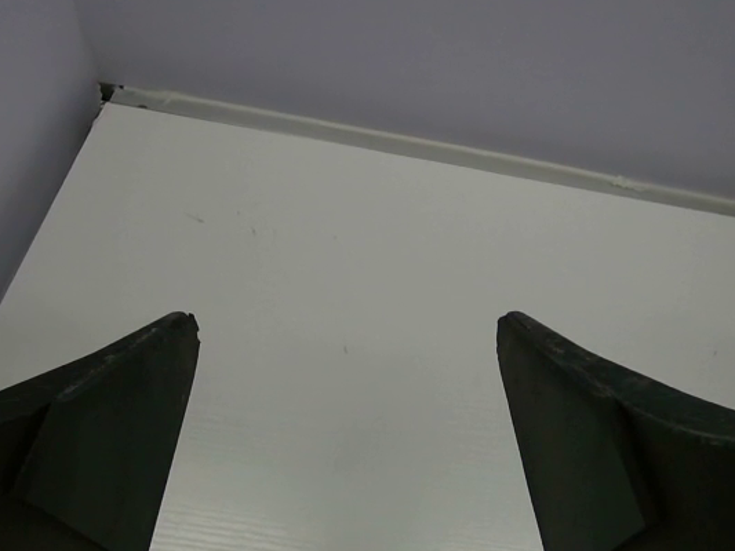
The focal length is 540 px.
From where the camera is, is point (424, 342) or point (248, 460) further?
point (424, 342)

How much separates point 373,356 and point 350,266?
9.2 centimetres

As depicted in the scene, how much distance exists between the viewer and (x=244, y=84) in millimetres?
588

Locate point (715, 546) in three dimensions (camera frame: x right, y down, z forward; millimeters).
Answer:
(40, 31, 62)

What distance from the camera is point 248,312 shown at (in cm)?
46.3

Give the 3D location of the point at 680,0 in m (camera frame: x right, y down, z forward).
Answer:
(0.280, -0.246, 0.471)

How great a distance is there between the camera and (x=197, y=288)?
466mm

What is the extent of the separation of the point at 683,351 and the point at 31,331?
57.8cm

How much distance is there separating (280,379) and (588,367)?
14.13 inches

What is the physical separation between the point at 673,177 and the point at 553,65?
0.234 m

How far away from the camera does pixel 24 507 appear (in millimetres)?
76

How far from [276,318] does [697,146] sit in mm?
511

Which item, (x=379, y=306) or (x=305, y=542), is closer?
(x=305, y=542)

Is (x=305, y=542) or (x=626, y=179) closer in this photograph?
(x=305, y=542)

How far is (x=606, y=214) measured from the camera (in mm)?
604

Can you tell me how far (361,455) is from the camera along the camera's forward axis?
413 mm

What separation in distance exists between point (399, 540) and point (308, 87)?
1.477ft

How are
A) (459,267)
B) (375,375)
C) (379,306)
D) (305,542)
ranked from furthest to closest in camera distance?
(459,267) → (379,306) → (375,375) → (305,542)

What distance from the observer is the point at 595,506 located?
0.089 m

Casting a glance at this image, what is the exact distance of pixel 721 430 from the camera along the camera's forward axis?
68mm

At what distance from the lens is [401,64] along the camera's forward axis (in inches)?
21.67

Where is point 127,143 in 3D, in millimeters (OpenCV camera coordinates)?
(-243, -133, 541)

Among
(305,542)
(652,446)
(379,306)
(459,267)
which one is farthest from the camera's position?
(459,267)
